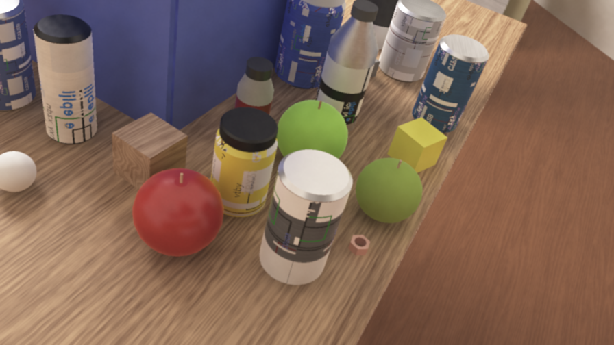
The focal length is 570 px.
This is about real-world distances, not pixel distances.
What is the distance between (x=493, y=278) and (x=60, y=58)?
4.798 ft

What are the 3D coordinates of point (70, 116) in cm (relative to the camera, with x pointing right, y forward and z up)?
(-25.0, 60.4, 5.9)

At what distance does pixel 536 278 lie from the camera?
5.709 ft

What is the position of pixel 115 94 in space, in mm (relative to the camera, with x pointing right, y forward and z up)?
(-229, 681, 93)

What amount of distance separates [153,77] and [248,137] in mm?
167

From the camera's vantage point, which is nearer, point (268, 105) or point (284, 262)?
point (284, 262)

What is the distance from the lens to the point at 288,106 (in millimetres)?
770

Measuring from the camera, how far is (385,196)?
59.5 centimetres

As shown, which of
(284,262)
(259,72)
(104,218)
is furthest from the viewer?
(259,72)

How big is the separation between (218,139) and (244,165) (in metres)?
0.04

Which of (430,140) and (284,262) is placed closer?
(284,262)

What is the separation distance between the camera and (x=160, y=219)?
1.633 feet

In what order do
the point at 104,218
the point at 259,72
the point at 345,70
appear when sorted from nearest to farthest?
1. the point at 104,218
2. the point at 259,72
3. the point at 345,70

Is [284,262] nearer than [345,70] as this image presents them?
Yes

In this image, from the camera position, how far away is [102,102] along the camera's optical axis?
69.8cm

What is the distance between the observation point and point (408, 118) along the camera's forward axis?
2.648 ft

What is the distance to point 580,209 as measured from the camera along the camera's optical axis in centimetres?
203.8

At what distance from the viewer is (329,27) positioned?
0.75 meters

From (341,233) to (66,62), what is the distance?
32.8 cm

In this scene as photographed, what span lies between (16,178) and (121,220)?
0.345ft

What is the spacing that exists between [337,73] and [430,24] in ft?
0.68

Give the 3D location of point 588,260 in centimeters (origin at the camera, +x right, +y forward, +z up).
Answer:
(91.1, 184.6, -28.5)

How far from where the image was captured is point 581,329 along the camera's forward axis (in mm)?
1623
